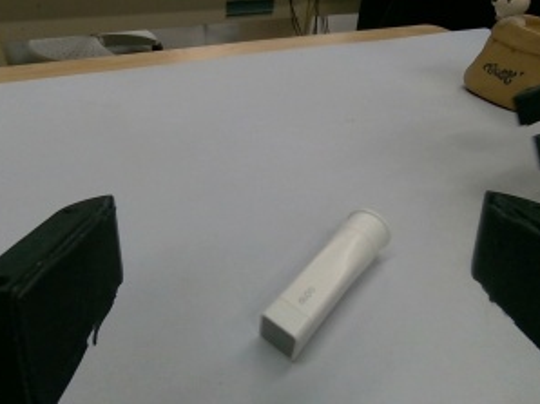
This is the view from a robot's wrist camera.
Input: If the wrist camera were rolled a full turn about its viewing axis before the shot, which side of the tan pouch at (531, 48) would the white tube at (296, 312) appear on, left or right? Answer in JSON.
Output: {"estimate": "left"}
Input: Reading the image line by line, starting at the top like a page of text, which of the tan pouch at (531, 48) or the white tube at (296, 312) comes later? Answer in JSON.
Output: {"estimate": "the white tube"}
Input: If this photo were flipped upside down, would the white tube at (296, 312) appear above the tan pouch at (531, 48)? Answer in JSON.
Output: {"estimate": "yes"}
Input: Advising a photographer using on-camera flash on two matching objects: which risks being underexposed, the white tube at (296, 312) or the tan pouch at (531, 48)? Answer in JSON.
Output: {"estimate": "the tan pouch"}
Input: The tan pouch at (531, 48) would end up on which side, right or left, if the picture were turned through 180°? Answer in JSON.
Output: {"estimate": "left"}
